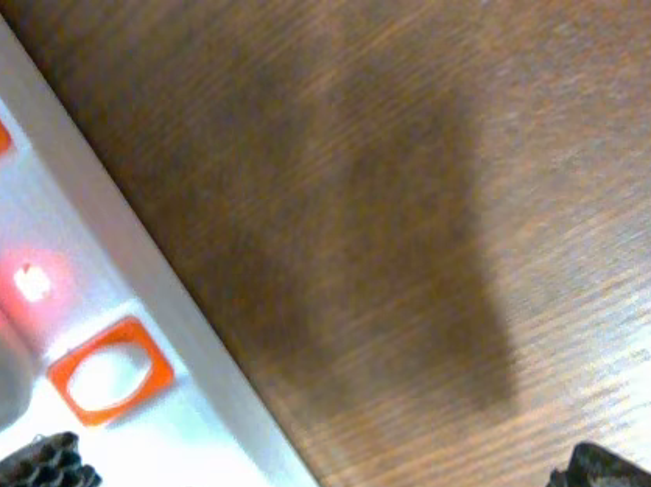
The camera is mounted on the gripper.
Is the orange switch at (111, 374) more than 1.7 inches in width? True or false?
False.
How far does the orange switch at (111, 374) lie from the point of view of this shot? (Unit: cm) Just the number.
10.0
